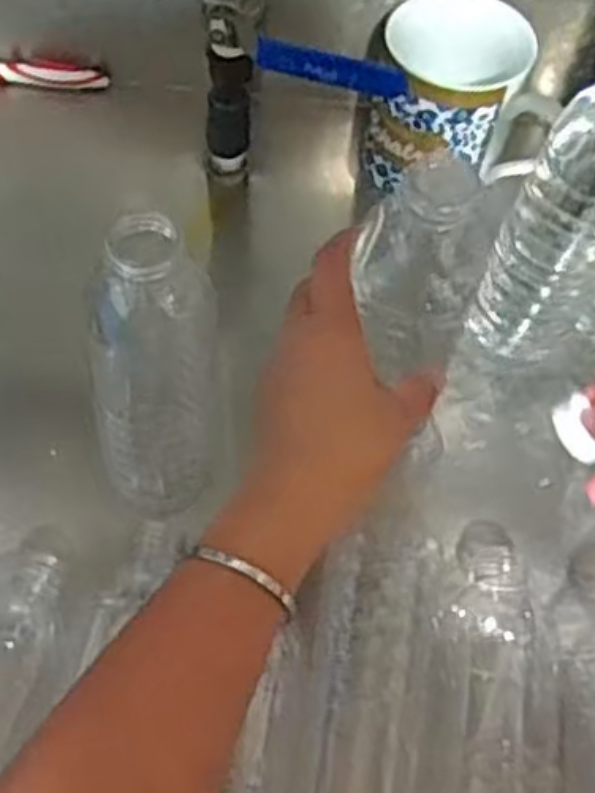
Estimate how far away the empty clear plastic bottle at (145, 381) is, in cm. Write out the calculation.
Opposite edges: (152, 212), (152, 514)
True span: about 14.7 cm
Apparent span = 514 - 212 = 302 px
Focal length: about 960 px
Distance from the camera = focal length * true span / apparent span = 960 * 14.7 / 302 = 46.7 cm
